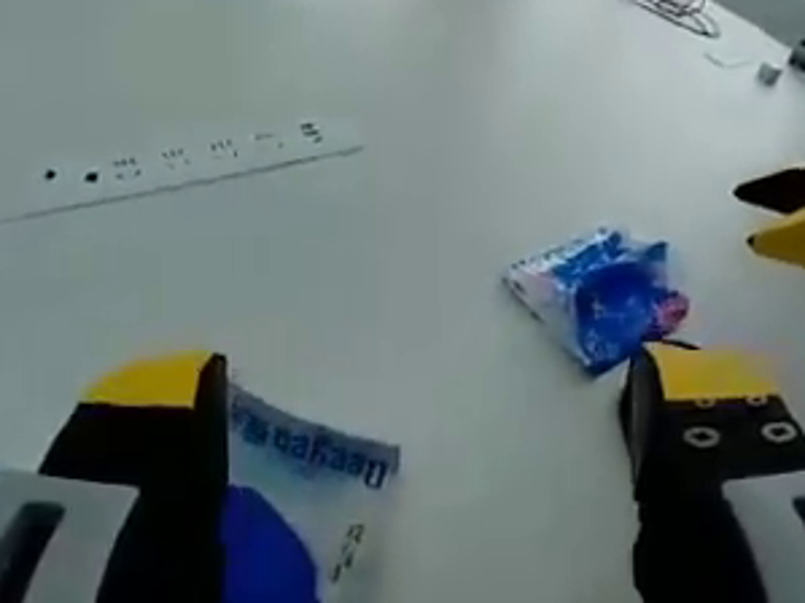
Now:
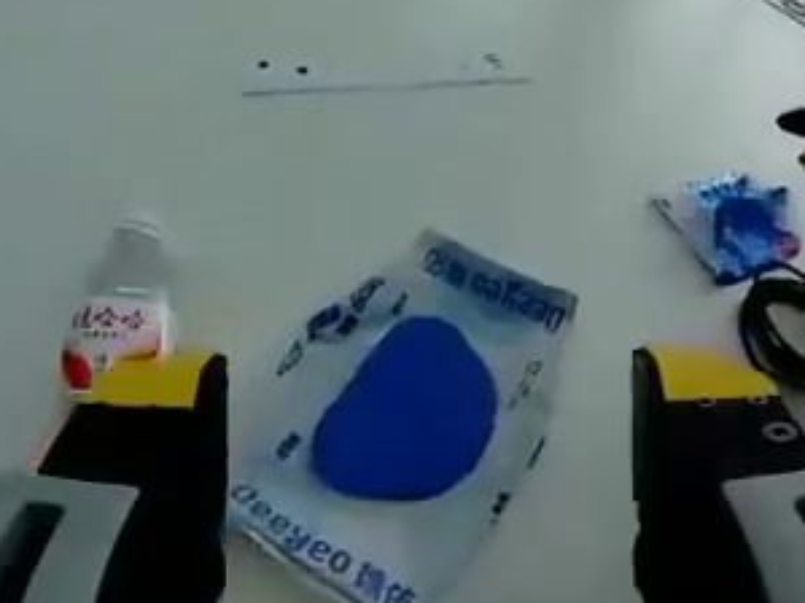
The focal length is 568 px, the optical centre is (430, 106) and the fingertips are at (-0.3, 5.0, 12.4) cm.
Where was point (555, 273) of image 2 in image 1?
[384, 401]
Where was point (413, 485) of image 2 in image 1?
out of view
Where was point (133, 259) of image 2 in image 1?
out of view
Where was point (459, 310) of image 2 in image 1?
[260, 473]
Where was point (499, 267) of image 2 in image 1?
[302, 422]
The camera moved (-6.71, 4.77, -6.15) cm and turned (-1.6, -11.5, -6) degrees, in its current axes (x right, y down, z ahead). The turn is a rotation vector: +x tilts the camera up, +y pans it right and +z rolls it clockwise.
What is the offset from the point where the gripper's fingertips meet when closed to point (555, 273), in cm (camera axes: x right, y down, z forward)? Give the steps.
Same point in image 1: (384, 401)
Lens distortion: too large to triangulate
Estimated depth ~ 35.6 cm
Right of the camera ~ 8.3 cm
Down from the camera ~ 11.0 cm
Offset = (right, down, depth) - fingertips = (8.3, 11.0, 35.6) - (-0.3, 5.0, 12.4) = (8.6, 6.0, 23.2) cm
Is that point where the fingertips would close? no
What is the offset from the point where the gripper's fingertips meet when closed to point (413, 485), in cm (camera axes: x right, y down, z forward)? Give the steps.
Same point in image 1: out of view, so can't triangulate
Estimated depth ~ 21.2 cm
Right of the camera ~ -0.7 cm
Down from the camera ~ 16.9 cm
Offset = (right, down, depth) - fingertips = (-0.7, 16.9, 21.2) - (-0.3, 5.0, 12.4) = (-0.4, 11.9, 8.8) cm
Is that point where the fingertips would close? no
